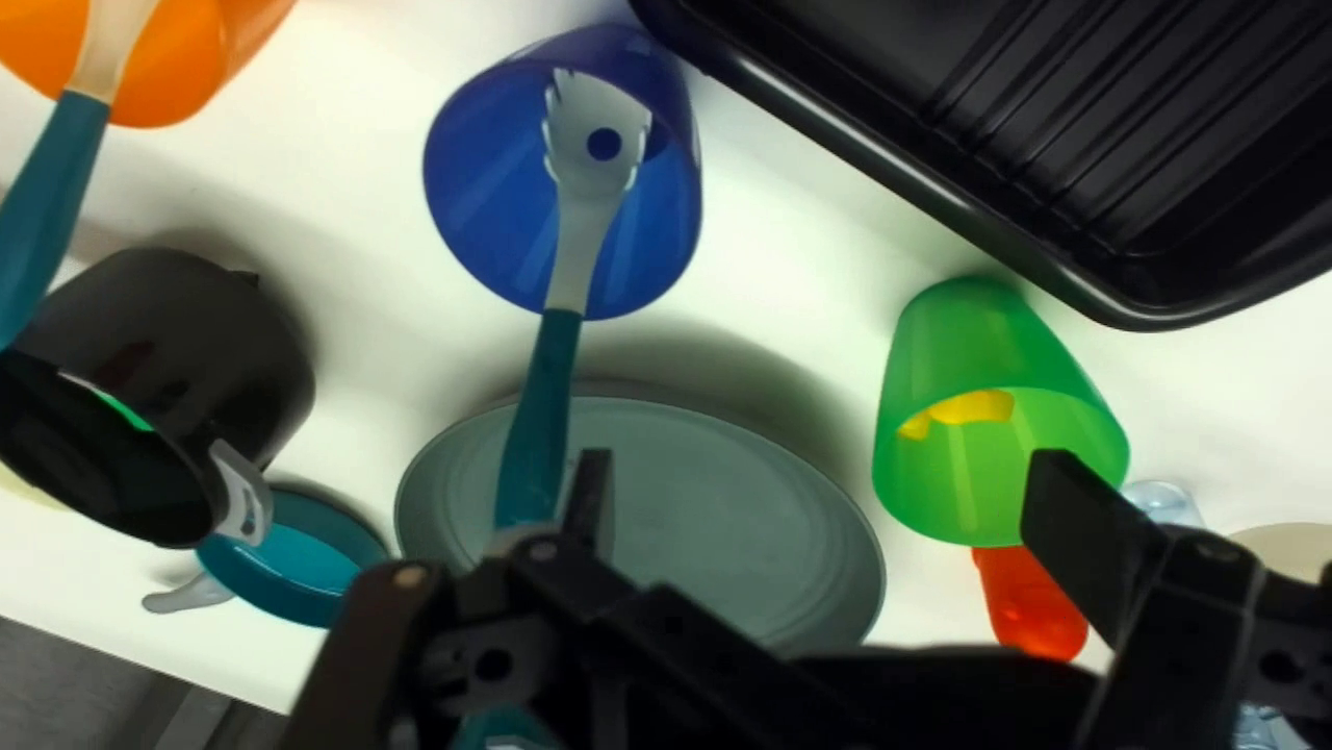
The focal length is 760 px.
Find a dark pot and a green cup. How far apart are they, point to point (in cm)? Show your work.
Dark pot: pixel (188, 323), depth ≈ 30.6 cm
Green cup: pixel (962, 358), depth ≈ 24.3 cm
Difference across the image ≈ 28.6 cm
Depth difference = 30.6 - 24.3 = 6.3 cm
Distance = √(difference across the image² + depth difference²) = √(28.6² + 6.3²) = 29.3 cm
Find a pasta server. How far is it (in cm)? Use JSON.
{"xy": [568, 272], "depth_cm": 23.4}
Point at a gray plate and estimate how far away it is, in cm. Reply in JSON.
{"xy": [718, 500], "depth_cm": 39.4}
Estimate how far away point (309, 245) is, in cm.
32.7
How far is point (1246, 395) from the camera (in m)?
0.31
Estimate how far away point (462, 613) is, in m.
0.11
